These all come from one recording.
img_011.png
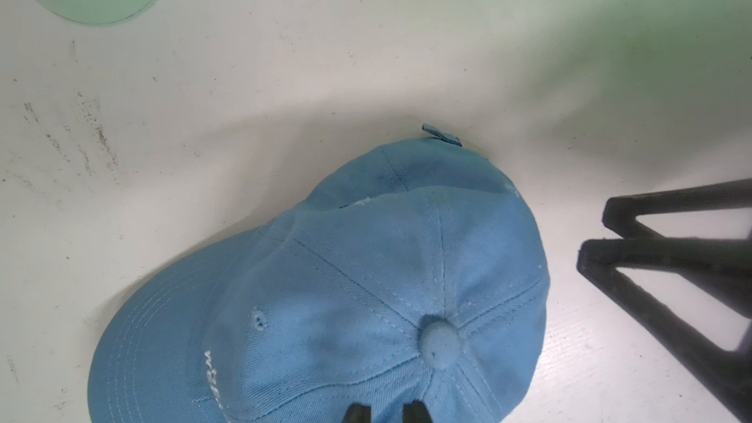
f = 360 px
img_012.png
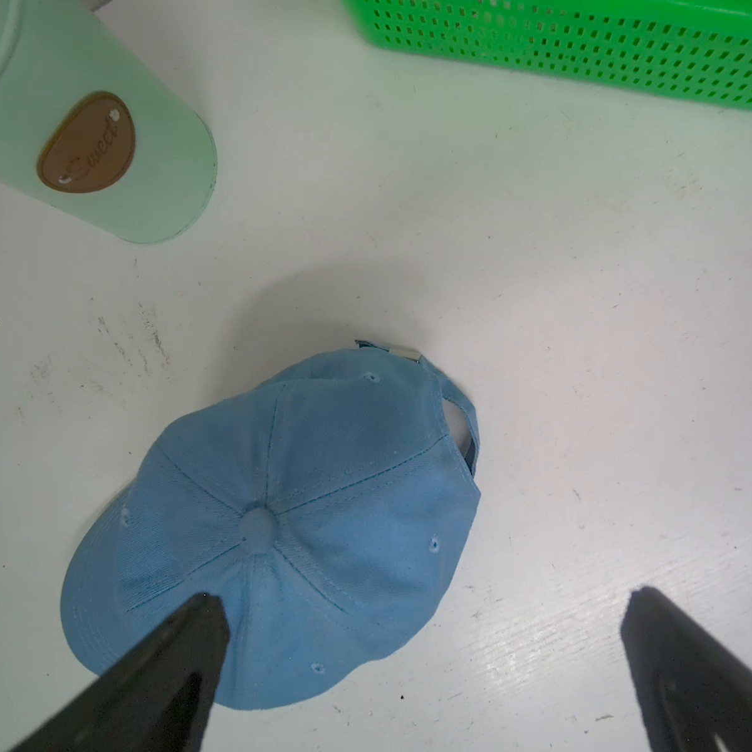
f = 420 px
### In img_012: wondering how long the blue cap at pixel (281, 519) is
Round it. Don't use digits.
twenty-nine centimetres

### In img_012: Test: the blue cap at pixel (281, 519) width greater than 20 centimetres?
no

